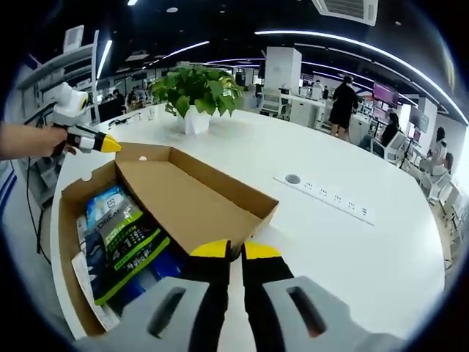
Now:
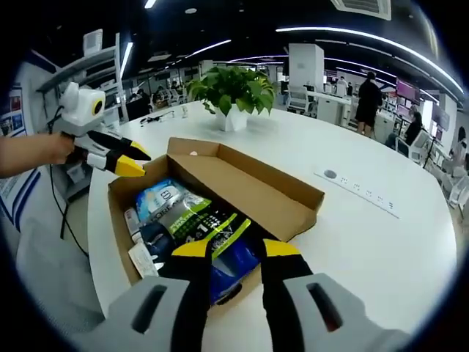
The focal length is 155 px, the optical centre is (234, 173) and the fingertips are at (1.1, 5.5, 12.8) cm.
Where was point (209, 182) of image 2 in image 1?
[143, 191]
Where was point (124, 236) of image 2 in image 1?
[72, 245]
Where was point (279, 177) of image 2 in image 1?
[228, 183]
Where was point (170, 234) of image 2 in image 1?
[104, 246]
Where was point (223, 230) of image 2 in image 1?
[144, 247]
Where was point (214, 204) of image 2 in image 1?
[143, 218]
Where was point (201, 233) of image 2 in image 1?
[125, 248]
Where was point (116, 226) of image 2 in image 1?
[62, 235]
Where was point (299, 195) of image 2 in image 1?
[249, 203]
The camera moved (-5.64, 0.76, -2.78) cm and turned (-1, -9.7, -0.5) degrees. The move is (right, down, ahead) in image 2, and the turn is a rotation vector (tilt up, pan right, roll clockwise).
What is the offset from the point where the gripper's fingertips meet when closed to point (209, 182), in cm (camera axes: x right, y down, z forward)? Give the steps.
Match in image 1: (143, 191)
Lens distortion: too large to triangulate
Depth by eye ≈ 23.9 cm
Right of the camera = (x − centre x) × depth ÷ focal length = (209 − 234) × 23.9 ÷ 155 = -3.9 cm
Down from the camera = (y − centre y) × depth ÷ focal length = (182 − 173) × 23.9 ÷ 155 = 1.4 cm
From the fingertips = (right, down, depth) − fingertips = (-3.9, 1.4, 23.9) − (1.1, 5.5, 12.8) = (-5.0, -4.1, 11.1) cm
Between the fingers? no
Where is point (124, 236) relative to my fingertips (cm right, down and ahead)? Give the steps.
Match in image 1: (72, 245)
Lens distortion: too large to triangulate
Depth by eye ≈ 18.2 cm
Right of the camera ≈ -17.3 cm
Down from the camera ≈ 9.9 cm
From the fingertips = (right, down, depth) − fingertips = (-17.3, 9.9, 18.2) − (1.1, 5.5, 12.8) = (-18.4, 4.4, 5.4) cm
Between the fingers? no
